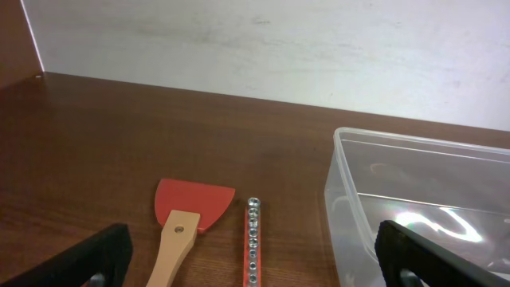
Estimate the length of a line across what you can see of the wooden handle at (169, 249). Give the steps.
Actual size ≈ 2.8 cm
Edge pixels: (159, 246), (186, 254)
Size in pixels = √((186 − 159)² + (254 − 246)²) = 28 px
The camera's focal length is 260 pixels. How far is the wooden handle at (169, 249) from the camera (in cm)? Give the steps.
Distance from the camera = focal length × actual size ÷ size in pixels = 260 × 2.8 ÷ 28 = 26.0 cm
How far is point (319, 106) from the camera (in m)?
0.626
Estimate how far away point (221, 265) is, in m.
0.261
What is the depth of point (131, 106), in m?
0.523
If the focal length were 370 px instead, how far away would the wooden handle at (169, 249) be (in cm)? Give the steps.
Distance from the camera = focal length × actual size ÷ size in pixels = 370 × 2.8 ÷ 28 = 37.0 cm
